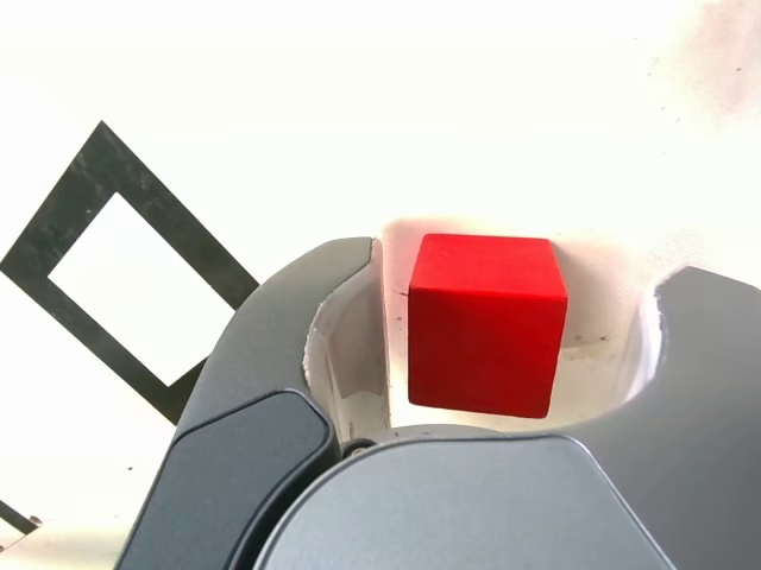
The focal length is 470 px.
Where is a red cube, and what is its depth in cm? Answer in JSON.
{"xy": [488, 296], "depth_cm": 11.6}
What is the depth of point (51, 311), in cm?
20.9
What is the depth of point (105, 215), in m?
0.178
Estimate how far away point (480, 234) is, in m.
0.152
